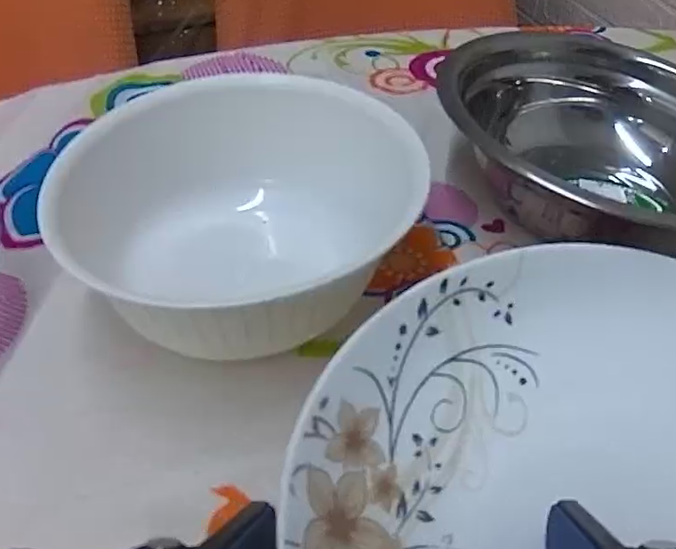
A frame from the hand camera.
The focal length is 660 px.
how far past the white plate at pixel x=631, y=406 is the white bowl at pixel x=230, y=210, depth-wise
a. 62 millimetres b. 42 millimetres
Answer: a. 62 millimetres
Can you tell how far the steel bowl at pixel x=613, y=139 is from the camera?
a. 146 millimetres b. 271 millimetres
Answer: b. 271 millimetres
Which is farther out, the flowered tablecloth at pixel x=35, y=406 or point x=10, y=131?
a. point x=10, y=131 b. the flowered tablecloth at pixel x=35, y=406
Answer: a. point x=10, y=131
